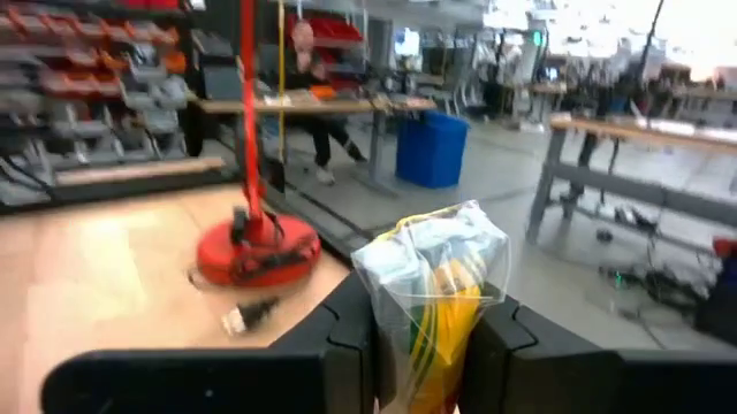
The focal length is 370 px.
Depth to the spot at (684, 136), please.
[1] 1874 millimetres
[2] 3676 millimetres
[1]
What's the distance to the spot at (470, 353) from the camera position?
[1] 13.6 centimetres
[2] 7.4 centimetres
[2]
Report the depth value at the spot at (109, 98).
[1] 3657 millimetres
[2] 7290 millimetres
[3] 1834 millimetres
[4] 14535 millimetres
[3]
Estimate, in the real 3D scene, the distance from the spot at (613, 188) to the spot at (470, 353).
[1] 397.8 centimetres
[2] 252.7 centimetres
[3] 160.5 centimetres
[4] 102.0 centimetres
[2]
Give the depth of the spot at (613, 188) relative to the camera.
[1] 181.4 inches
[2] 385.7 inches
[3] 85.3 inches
[3]
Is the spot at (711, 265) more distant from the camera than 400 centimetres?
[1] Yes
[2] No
[2]
